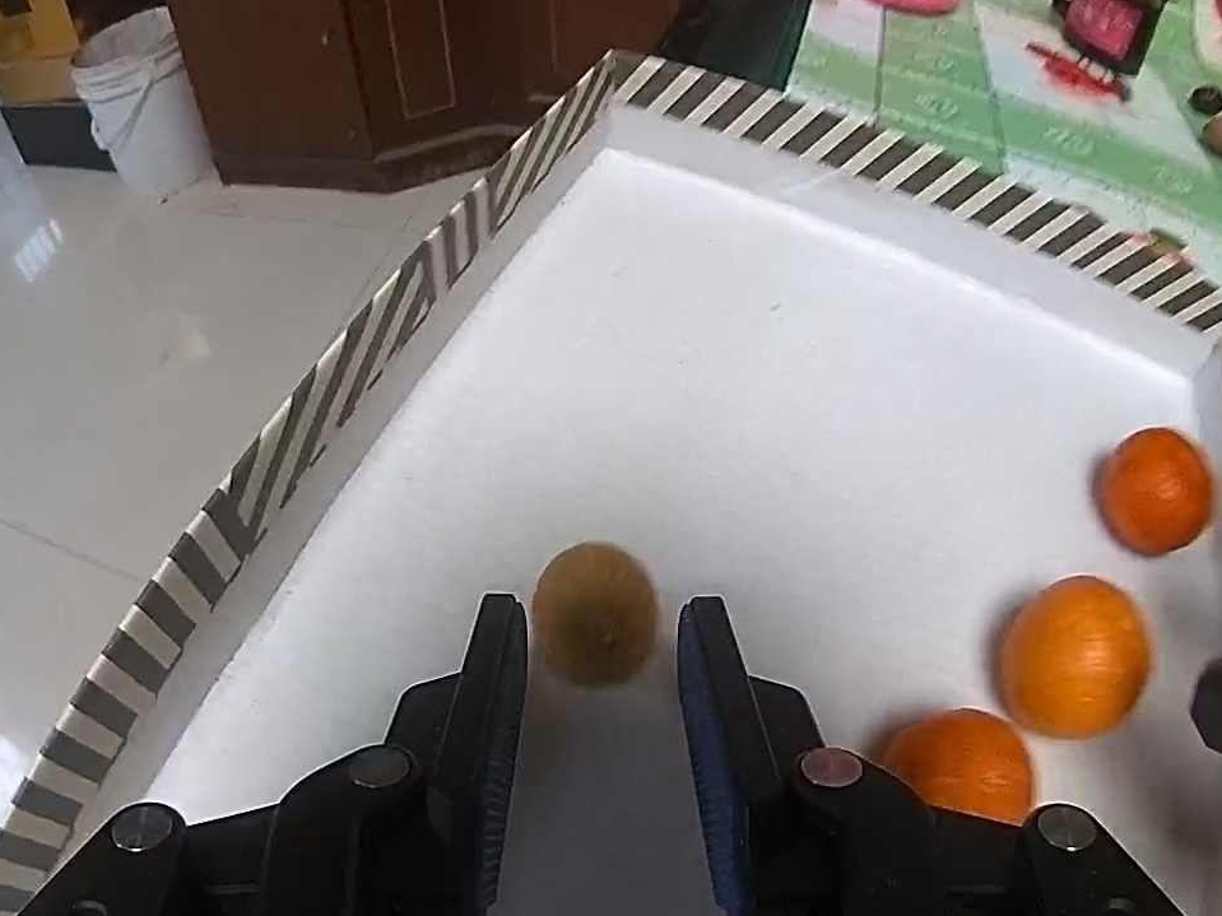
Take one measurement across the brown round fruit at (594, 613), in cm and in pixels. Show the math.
True size ≈ 2.7 cm
Edge pixels: (594, 543), (594, 686)
Size in pixels = 686 - 543 = 143 px
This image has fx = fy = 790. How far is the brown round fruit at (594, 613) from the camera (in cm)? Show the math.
Distance from the camera = focal length × true size / size in pixels = 790 × 2.7 / 143 = 14.9 cm
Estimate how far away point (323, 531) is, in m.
0.16
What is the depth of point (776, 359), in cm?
19.9
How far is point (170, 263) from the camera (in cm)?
139.3
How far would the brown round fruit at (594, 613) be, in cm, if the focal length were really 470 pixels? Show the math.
Distance from the camera = focal length × true size / size in pixels = 470 × 2.7 / 143 = 8.9 cm
